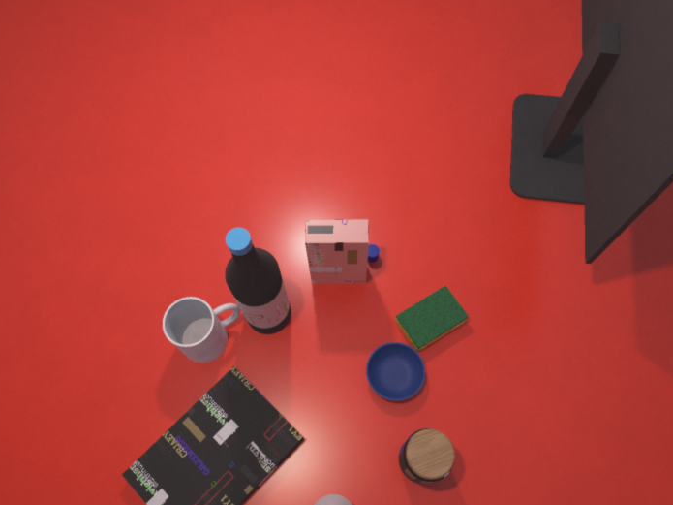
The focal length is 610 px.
1. How far into the scene is the mug at pixel (196, 325), counting from the camera?
1) 53.5 centimetres
2) 99.7 centimetres
2
2. How far into the scene is the sponge at pixel (431, 318), counting from the camera?
1) 161.2 centimetres
2) 96.9 centimetres
2
3. How far into the scene is the monitor at pixel (623, 104), counting from the camera?
1) 54.2 centimetres
2) 81.6 centimetres
2
4. How far into the scene is the spot at (603, 240), counting from the camera?
1) 82.2 centimetres
2) 37.4 centimetres
1
5. How far into the scene is the spot at (149, 72), counting from the camera?
1) 120.6 centimetres
2) 528.1 centimetres
3) 57.6 centimetres
4) 252.3 centimetres
1
6. How far into the scene is the box at pixel (337, 250), counting from the camera?
1) 46.6 centimetres
2) 89.3 centimetres
3) 171.0 centimetres
2
7. how far away is the spot at (193, 502) from the camera in this shot
1) 59.6 centimetres
2) 86.9 centimetres
3) 40.9 centimetres
4) 28.1 centimetres
2
